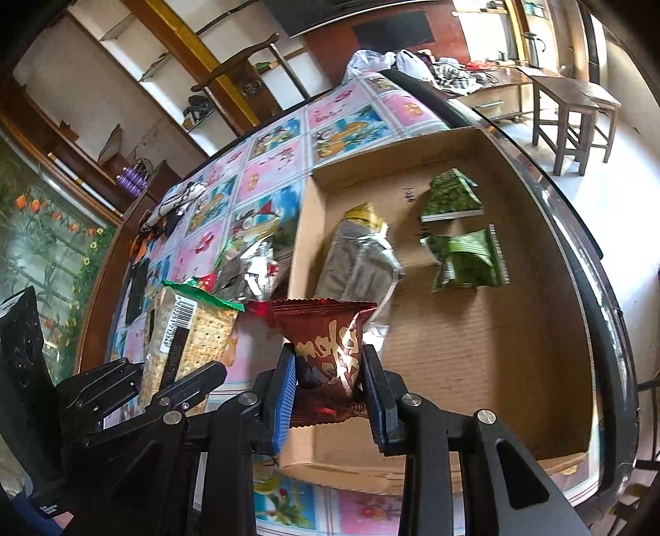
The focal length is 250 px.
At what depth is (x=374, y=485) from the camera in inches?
4.57

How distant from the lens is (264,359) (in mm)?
235

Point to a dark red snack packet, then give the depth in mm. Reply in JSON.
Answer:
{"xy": [330, 351], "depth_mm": 105}

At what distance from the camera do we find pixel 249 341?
0.25 metres

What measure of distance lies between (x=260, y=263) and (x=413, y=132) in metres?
0.27

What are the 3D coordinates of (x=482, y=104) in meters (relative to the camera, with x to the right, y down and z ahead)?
(0.942, -1.084, 1.012)

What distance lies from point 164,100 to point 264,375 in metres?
1.73

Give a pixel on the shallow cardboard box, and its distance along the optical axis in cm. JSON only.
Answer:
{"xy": [474, 330], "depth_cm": 15.6}

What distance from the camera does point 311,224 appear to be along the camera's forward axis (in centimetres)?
25.7

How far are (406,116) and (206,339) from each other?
1.258 ft

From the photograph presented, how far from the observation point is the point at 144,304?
422mm

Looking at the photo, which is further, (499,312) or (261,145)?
(261,145)

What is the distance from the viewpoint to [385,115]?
0.33m

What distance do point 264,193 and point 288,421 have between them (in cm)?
36.4

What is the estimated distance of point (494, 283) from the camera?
0.14 metres

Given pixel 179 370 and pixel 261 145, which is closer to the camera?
pixel 179 370

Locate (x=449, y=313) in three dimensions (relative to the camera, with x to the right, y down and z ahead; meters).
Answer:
(0.091, 0.021, 0.170)

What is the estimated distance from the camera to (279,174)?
0.39m

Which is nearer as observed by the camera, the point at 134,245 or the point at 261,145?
the point at 261,145

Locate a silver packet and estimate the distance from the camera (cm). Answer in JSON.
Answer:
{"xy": [359, 256], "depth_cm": 19.3}
